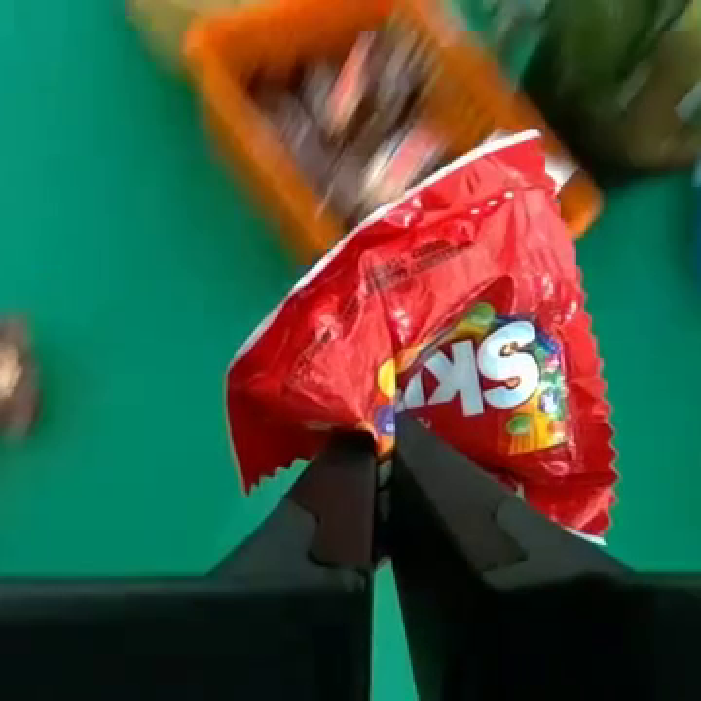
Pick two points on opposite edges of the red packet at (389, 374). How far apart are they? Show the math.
True size ≈ 6.1 cm
Edges: (229, 413), (589, 327)
Apparent size = sqrt((589 - 229)^2 + (413 - 327)^2) = 370 px
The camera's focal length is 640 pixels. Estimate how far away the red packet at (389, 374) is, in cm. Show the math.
Depth = focal length * true size / apparent size = 640 * 6.1 / 370 = 10.6 cm
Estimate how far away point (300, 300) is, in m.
0.096
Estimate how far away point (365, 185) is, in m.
0.254
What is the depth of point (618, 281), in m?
0.333
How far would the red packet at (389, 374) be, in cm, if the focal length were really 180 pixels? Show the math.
Depth = focal length * true size / apparent size = 180 * 6.1 / 370 = 3.0 cm
